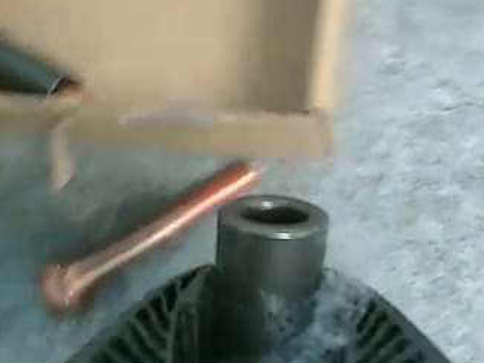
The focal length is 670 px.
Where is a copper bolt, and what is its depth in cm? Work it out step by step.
Pixel: (67, 284)
Edge pixels: (45, 299), (258, 180)
Size in the image = √((258 - 45)² + (299 - 180)²) = 244 px
Physical size ≈ 7.4 cm
Depth = focal length · physical size / size in the image = 670 · 7.4 / 244 = 20.3 cm
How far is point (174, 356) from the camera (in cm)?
10.2
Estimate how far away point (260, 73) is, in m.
0.229
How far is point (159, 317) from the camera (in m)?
0.109
